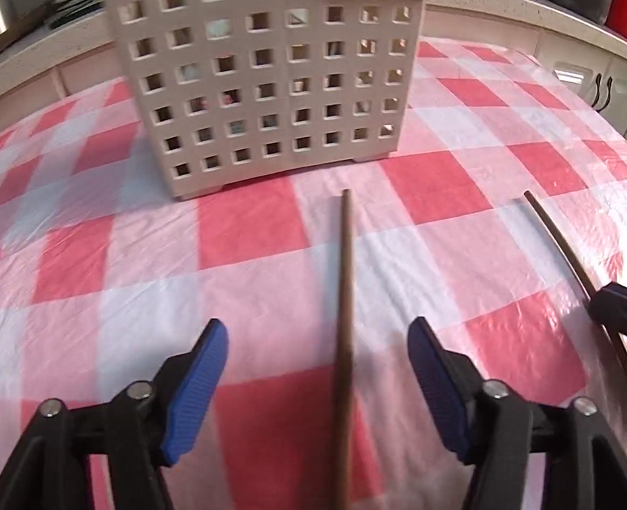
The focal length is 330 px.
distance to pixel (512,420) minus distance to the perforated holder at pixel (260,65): -7 cm
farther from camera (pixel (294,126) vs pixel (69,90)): pixel (69,90)
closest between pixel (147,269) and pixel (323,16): pixel (323,16)
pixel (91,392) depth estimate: 12 cm
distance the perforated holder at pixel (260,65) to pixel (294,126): 4 cm
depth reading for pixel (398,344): 13 cm
